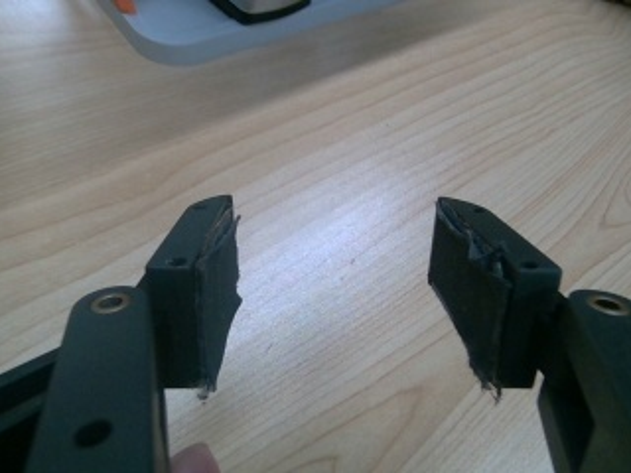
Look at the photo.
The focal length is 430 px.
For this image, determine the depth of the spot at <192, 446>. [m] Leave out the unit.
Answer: 0.132
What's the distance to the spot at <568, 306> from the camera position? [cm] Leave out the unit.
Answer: 7.4
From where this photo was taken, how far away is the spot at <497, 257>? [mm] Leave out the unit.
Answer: 83
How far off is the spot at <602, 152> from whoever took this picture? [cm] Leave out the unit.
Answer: 25.2
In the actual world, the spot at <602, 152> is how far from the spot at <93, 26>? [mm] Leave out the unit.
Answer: 289
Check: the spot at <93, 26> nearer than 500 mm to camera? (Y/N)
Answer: Y.
